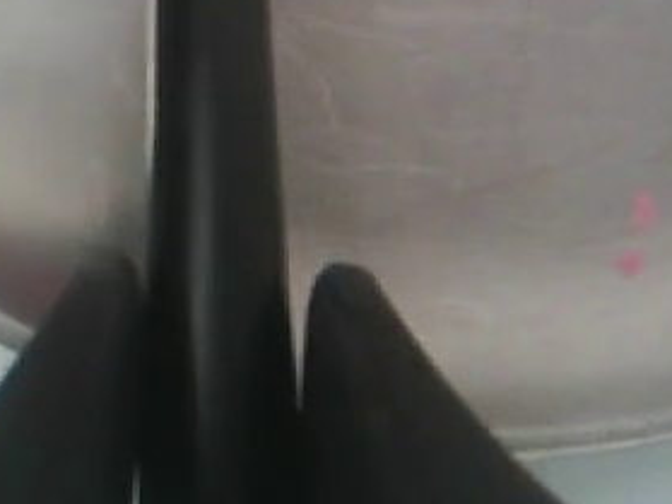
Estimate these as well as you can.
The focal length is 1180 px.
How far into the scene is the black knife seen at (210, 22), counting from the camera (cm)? 12.0
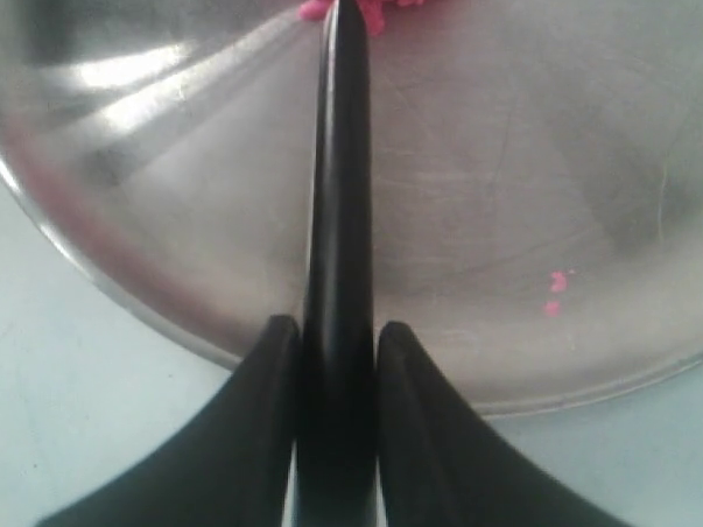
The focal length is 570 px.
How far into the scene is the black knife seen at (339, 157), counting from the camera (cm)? 12.5
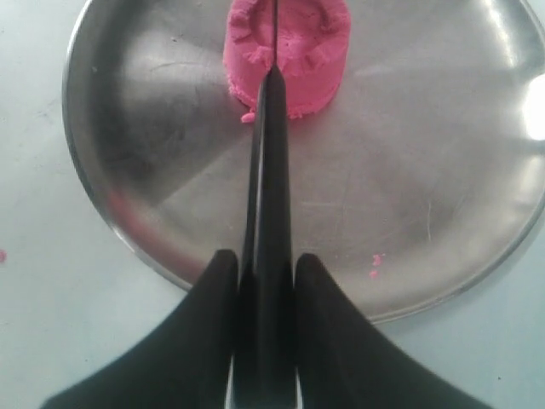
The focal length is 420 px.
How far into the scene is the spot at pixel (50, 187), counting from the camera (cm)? 21.9
